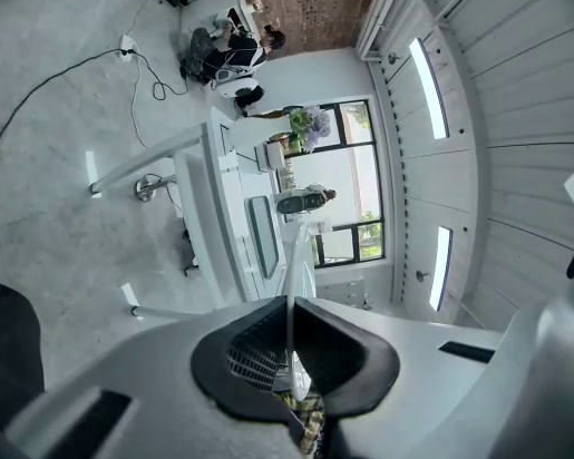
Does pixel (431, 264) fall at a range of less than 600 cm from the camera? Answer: Yes
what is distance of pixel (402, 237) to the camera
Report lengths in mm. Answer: Around 3173 mm.
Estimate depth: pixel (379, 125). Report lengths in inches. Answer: Looks like 105.9 in.
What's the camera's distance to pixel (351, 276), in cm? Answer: Looks like 333.1 cm.
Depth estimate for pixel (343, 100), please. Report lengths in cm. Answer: Around 274.3 cm.
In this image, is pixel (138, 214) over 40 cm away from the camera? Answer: Yes
